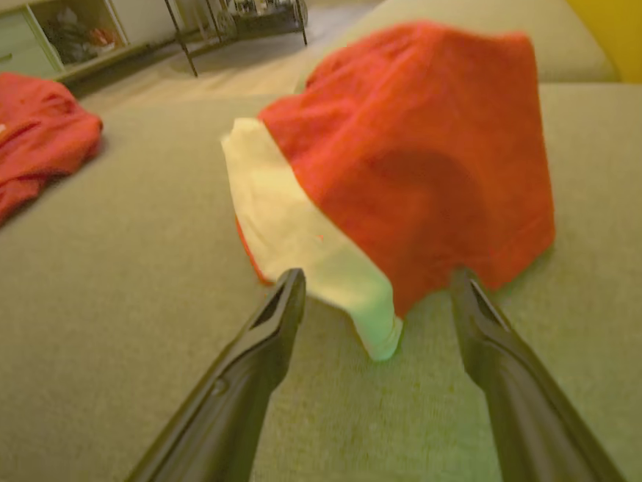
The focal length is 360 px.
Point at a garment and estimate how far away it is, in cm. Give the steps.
Pixel: (391, 190)
Edge pixels: (257, 271), (538, 93)
Span in pixels = √((538 − 257)² + (271 − 93)²) = 333 px
Real span ≈ 14.8 cm
Depth = focal length × real span ÷ span in pixels = 360 × 14.8 ÷ 333 = 16.0 cm
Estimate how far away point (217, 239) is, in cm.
24.2
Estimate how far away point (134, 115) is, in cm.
46.9
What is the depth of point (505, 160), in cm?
16.4
